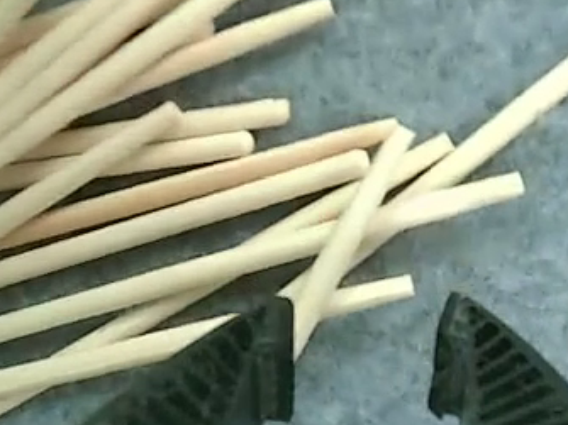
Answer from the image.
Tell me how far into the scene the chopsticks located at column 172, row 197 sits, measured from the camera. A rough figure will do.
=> About 158 mm
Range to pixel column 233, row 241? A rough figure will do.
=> About 160 mm
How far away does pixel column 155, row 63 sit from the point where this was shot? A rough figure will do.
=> About 152 mm
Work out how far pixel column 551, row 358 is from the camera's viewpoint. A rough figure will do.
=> About 149 mm
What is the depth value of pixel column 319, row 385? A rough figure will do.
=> About 158 mm
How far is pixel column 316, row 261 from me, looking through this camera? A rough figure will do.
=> About 151 mm
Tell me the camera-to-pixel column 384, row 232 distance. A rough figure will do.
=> About 149 mm
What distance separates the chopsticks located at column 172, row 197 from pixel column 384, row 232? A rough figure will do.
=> About 44 mm
